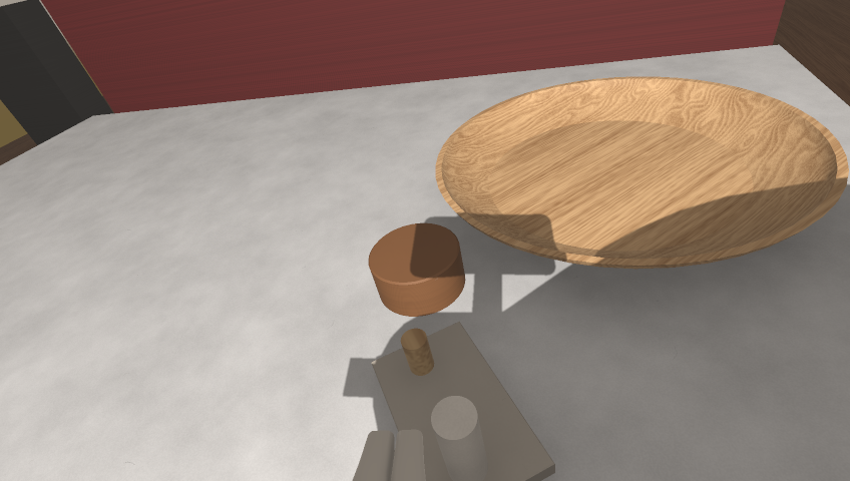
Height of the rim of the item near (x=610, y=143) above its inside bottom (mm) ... 24
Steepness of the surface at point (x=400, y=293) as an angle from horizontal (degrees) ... 90
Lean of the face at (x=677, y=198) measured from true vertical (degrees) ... 90
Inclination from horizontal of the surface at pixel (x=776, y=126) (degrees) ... 38
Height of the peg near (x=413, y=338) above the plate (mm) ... 21
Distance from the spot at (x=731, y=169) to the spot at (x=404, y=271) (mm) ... 238
